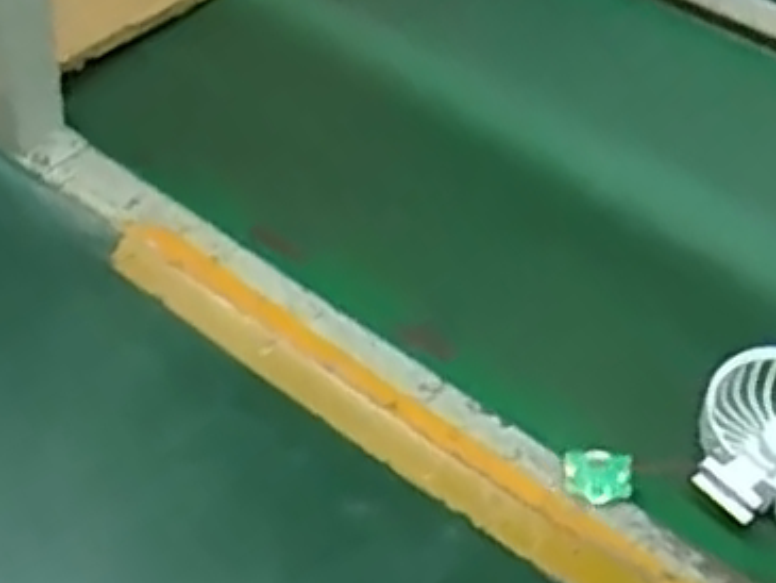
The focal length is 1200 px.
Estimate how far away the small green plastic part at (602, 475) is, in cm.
57.5
